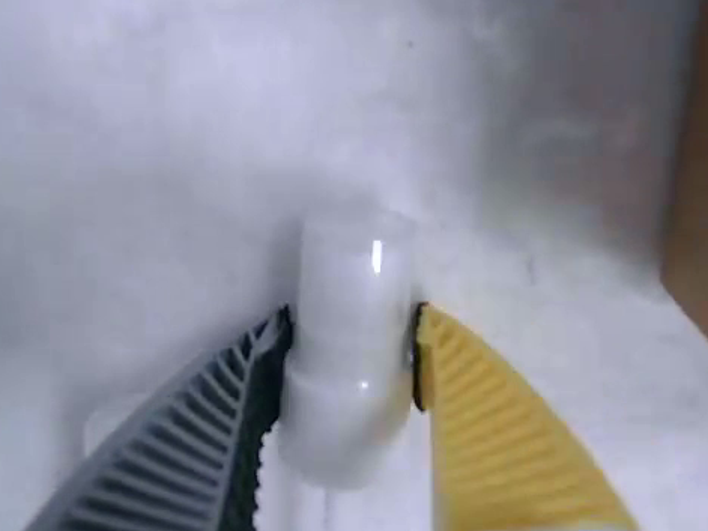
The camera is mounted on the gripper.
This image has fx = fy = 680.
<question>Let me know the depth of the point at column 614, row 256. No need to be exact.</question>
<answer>I'd estimate 0.13 m.</answer>
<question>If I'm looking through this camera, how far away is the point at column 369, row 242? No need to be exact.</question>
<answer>Estimated at 0.12 m.</answer>
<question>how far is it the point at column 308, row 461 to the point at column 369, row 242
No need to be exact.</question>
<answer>roughly 0.04 m</answer>
